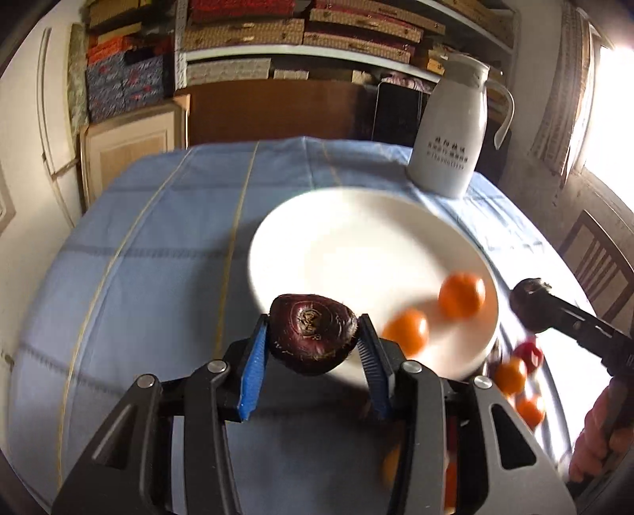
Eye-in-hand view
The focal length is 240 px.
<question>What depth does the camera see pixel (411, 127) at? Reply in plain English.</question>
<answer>The camera sees pixel (411, 127) at a depth of 1.005 m.</answer>
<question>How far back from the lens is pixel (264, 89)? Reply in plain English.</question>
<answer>The camera's distance to pixel (264, 89) comes out to 0.877 m.</answer>
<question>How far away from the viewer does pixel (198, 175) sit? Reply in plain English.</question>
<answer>Pixel (198, 175) sits 0.387 m from the camera.</answer>
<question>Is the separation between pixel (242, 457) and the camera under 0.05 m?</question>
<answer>No.</answer>
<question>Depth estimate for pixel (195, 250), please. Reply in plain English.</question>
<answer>The depth of pixel (195, 250) is 0.253 m.</answer>
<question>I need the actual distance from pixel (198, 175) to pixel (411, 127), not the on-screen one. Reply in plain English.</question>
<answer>The distance separating pixel (198, 175) and pixel (411, 127) is roughly 1.057 m.</answer>
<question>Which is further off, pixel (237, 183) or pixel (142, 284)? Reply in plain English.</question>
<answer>In this photo, of pixel (237, 183) and pixel (142, 284), the more distant one is pixel (237, 183).</answer>
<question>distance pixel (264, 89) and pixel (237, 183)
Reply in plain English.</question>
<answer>A straight line from pixel (264, 89) to pixel (237, 183) would be 0.820 m long.</answer>
